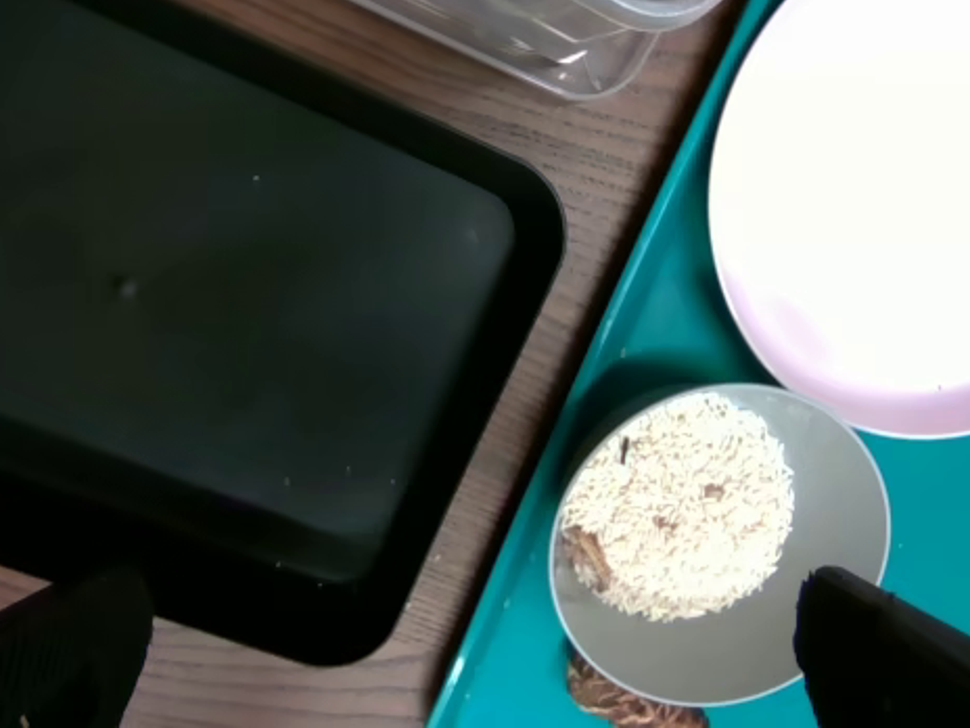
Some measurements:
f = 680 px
The bowl located at column 705, row 662 would fall on which page of a book spread, right or left, if the image is printed as-is?
Answer: right
If x were measured leftward from the right edge, which of the black tray located at column 101, row 400 and the image centre would have the higher x, the object or the centre?
Answer: the object
Suppose the picture is rotated 270 degrees clockwise. Is the bowl located at column 705, row 662 then in the bottom or top half?
Answer: top
